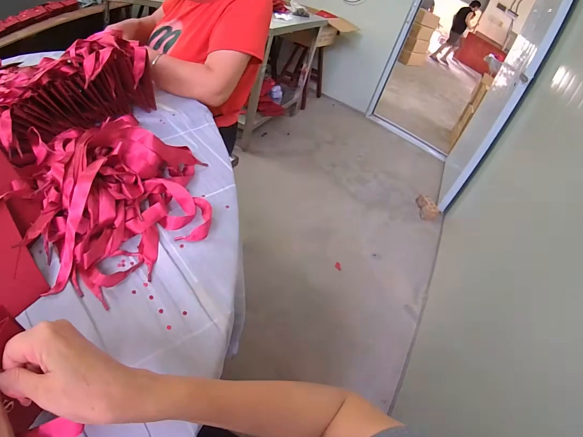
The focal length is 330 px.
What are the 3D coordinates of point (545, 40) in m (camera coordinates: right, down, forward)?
(1.345, -0.994, 1.185)

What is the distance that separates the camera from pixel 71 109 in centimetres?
45.9

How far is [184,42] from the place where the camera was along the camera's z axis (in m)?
0.70

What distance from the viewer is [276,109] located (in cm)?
208.3

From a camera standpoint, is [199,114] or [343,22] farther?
[343,22]

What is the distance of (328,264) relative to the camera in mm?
1521

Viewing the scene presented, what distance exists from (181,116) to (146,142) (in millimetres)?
196

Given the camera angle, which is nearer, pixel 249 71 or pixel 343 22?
pixel 249 71

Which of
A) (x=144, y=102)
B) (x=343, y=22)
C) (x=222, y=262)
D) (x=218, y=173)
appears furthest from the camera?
(x=343, y=22)

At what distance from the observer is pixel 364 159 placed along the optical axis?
2.30 m

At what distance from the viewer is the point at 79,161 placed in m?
0.36

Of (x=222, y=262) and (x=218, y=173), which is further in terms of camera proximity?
(x=218, y=173)

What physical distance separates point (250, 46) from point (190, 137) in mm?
264

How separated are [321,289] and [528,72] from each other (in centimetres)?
158.2

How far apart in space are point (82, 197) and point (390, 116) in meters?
3.03

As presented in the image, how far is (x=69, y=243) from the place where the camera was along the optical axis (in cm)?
32.8

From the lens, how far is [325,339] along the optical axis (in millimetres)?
1222

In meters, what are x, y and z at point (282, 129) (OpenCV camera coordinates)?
(-0.066, -0.640, 2.328)

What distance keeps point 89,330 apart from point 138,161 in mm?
231

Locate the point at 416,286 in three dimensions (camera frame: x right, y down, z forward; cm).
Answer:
(63.9, 34.2, 157.6)

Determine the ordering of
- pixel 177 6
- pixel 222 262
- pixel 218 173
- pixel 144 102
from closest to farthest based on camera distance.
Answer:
pixel 222 262 < pixel 218 173 < pixel 144 102 < pixel 177 6

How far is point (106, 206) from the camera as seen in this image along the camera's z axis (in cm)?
35.9

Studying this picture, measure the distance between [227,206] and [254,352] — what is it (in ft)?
2.92
